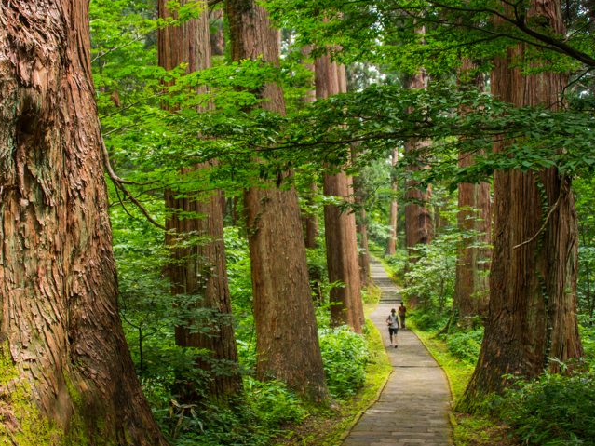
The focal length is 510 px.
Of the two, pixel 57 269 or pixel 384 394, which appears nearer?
pixel 57 269

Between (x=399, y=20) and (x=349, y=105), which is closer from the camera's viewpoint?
(x=349, y=105)

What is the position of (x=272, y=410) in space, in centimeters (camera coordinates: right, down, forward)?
(-39, 270, 754)

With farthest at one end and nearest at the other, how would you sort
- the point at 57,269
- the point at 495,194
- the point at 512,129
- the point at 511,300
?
the point at 495,194 → the point at 511,300 → the point at 512,129 → the point at 57,269

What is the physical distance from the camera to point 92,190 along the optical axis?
11.3ft

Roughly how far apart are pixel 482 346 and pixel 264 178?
5798 mm

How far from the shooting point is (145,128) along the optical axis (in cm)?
619

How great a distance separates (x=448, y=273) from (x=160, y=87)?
17797 millimetres

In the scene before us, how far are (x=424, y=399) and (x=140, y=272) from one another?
712 centimetres

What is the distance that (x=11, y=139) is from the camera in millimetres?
2934

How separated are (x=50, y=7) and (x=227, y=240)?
29.9ft

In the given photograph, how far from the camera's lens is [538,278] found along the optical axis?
8609 mm

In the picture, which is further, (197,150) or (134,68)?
(134,68)

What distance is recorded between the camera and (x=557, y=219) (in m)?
8.45

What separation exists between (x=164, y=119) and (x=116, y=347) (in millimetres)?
3360

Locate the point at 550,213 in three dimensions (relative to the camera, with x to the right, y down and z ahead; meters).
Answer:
(3.70, -0.16, 8.10)

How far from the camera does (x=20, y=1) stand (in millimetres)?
3010

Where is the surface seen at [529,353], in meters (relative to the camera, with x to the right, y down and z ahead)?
(3.60, 2.04, 8.70)

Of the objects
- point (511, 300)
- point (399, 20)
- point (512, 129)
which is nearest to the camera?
point (512, 129)

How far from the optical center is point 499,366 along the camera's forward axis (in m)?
8.93

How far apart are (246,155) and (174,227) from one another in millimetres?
2200

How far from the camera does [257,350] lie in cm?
870

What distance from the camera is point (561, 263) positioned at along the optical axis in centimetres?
851
